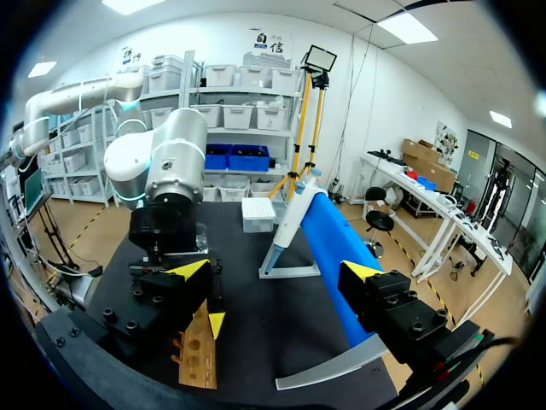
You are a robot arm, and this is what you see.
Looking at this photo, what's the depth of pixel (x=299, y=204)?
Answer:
Roughly 0.9 feet from the viewpoint.
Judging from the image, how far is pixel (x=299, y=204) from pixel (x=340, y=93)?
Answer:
About 8.1 feet.
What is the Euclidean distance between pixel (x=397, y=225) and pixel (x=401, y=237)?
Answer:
approx 1.0 feet
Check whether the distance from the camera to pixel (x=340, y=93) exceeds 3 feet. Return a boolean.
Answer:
true
